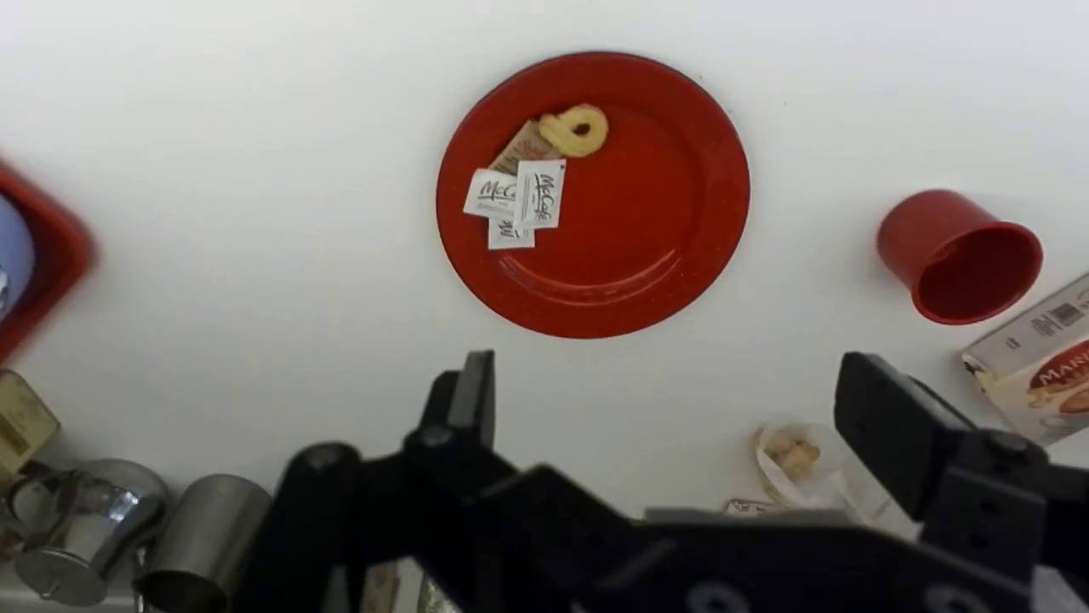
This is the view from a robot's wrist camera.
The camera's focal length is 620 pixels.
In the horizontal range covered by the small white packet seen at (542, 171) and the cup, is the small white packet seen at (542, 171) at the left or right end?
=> Left.
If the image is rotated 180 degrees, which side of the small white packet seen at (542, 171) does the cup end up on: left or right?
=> Left.
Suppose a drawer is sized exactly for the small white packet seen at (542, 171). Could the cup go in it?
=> No.
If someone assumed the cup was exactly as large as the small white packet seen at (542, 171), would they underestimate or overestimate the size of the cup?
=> Underestimate.
